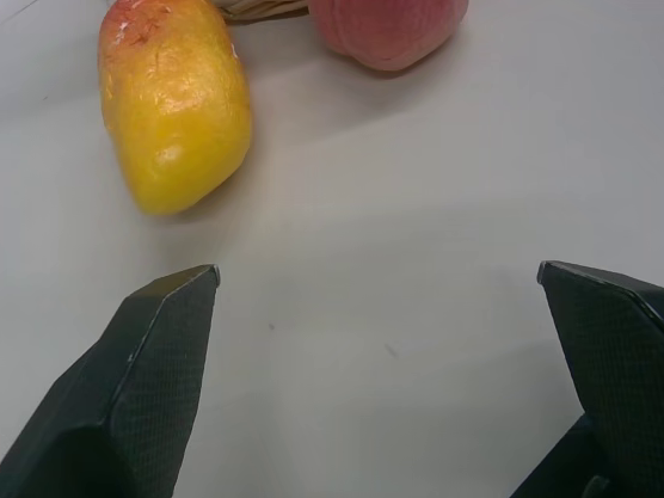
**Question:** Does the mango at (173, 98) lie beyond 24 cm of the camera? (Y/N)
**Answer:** N.

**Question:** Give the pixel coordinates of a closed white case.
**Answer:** Can't see any closed white case.

